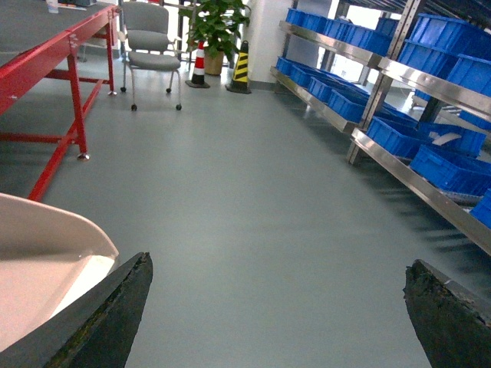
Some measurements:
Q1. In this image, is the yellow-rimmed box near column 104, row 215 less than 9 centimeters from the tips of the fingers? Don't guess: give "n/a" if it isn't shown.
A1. n/a

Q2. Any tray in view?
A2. Yes.

